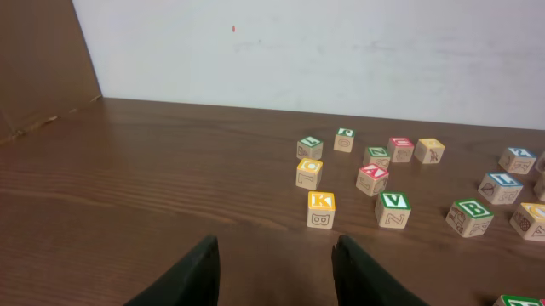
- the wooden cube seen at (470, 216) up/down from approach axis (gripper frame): 4.8 inches down
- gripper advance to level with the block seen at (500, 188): 8.8 inches
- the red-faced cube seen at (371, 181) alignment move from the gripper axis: 5.0 inches right and 4.7 inches down
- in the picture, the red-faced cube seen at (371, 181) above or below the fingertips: above
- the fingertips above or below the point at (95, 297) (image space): above
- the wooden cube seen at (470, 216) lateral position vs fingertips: 8.5 inches right
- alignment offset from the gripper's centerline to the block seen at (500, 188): 11.3 inches right and 4.7 inches down
